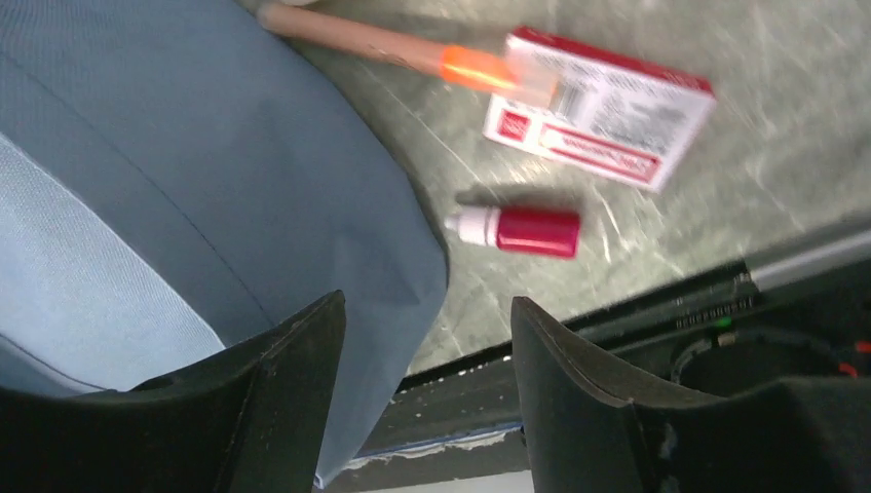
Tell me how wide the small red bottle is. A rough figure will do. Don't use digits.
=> twenty millimetres
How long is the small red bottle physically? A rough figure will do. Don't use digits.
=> fifty-eight millimetres
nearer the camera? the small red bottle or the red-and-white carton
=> the red-and-white carton
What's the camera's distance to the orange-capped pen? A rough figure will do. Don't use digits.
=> one hundred fifty-four millimetres
